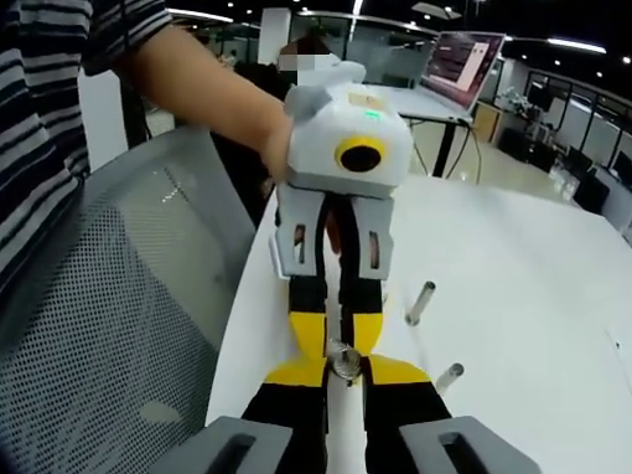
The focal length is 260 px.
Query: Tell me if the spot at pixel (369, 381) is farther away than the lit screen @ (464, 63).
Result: Nope
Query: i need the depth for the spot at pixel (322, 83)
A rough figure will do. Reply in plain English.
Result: I'd say 5 inches.
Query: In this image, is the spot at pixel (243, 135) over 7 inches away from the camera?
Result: Yep
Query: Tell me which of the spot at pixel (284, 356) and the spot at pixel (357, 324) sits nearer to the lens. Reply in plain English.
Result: The spot at pixel (357, 324) is in front.
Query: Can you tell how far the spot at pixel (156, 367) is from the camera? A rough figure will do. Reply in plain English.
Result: The spot at pixel (156, 367) sits about 7 inches away.
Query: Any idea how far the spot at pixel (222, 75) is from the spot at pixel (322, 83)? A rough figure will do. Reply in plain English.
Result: My estimate is 6 inches.
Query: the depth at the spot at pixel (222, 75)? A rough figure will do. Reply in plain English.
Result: Looks like 8 inches.
